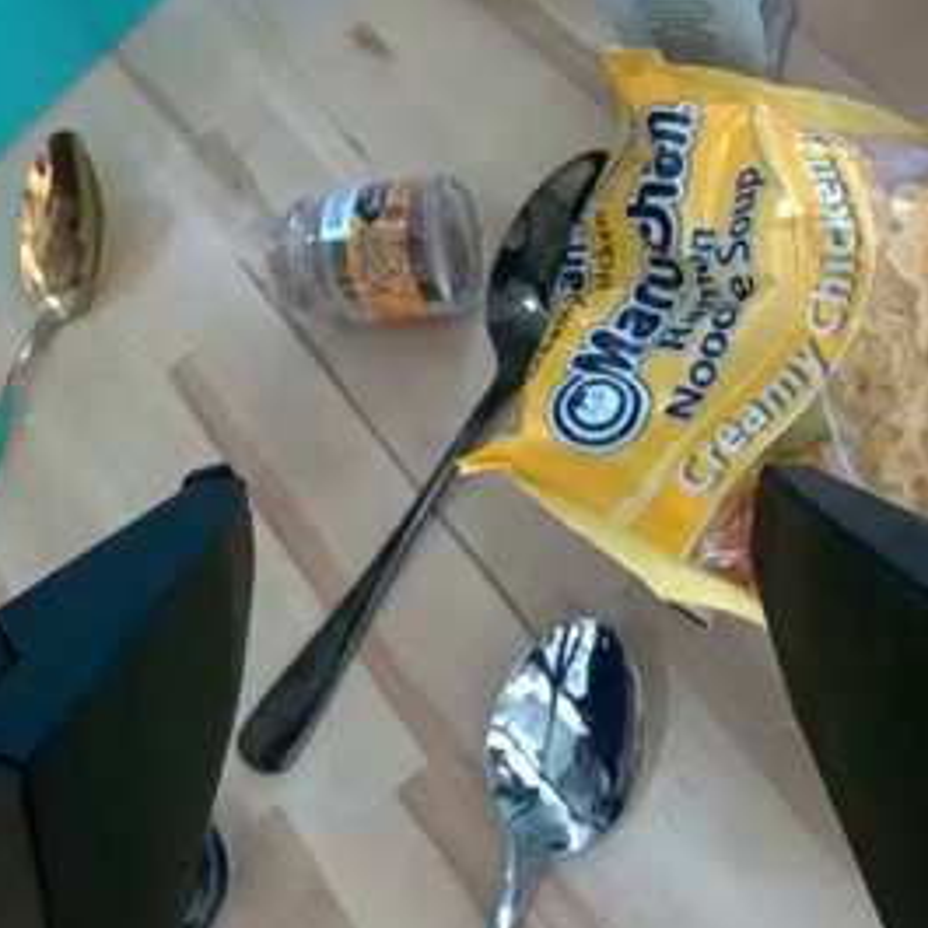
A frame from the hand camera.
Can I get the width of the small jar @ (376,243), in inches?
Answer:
1.5in
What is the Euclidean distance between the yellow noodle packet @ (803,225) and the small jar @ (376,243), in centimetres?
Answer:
11.9cm
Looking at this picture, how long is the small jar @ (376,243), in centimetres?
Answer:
6.5cm
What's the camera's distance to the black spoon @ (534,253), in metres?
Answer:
0.323m
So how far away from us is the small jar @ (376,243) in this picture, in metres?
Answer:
0.325m
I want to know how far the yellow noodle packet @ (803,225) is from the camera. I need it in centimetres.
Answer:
26.1cm
